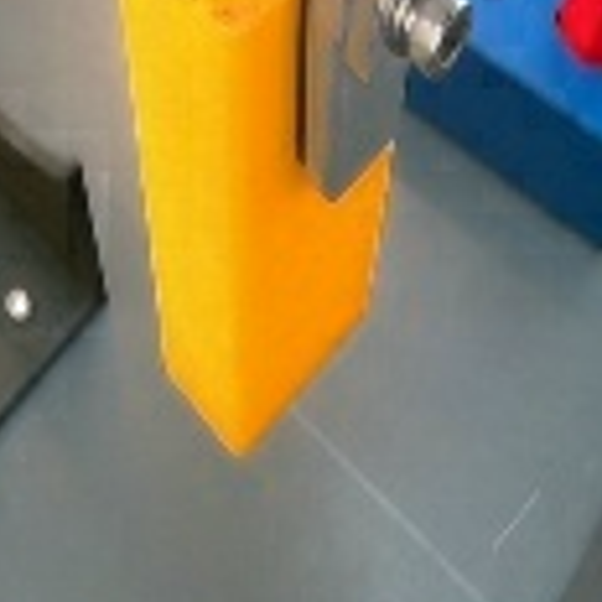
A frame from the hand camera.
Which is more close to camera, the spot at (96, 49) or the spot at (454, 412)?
The spot at (454, 412)
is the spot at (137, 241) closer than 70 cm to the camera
Yep
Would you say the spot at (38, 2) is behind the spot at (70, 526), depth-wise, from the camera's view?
Yep
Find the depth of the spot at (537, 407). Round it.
36 cm
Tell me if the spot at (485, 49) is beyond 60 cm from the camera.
Nope
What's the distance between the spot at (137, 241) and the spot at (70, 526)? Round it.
11 cm
